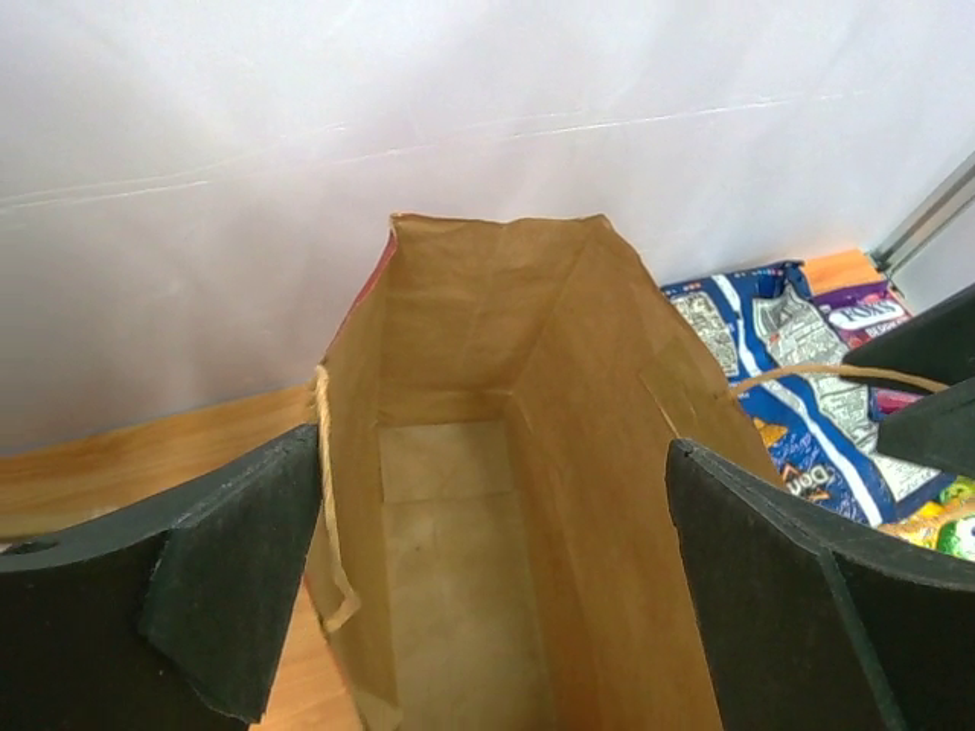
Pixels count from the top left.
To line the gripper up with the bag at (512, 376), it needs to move 8 millimetres to the right.
